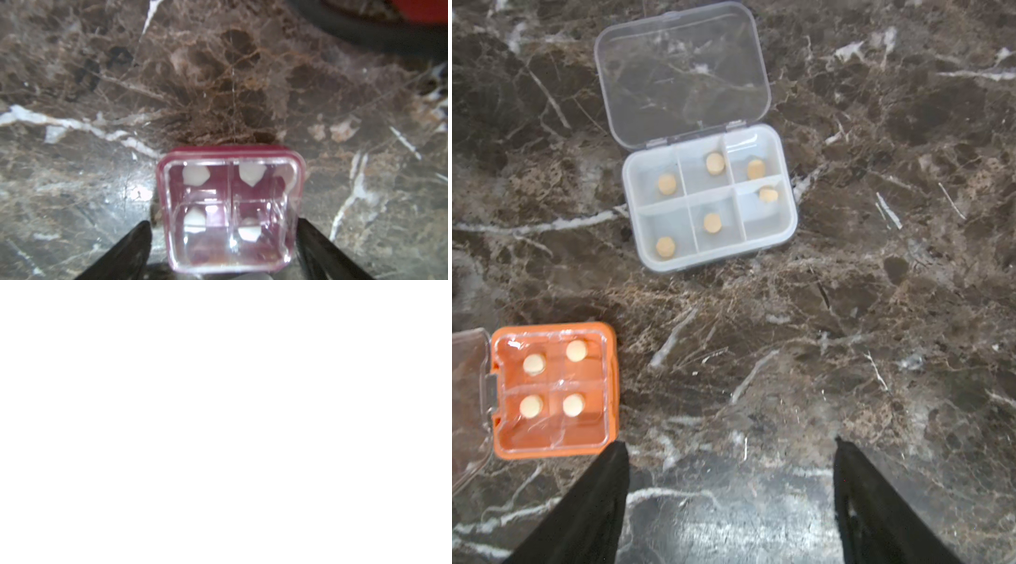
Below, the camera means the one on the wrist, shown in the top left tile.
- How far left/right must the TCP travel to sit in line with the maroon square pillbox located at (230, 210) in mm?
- right: 3mm
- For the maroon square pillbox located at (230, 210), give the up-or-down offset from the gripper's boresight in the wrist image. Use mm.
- up: 11mm
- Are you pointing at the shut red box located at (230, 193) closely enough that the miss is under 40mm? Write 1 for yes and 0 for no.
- 1
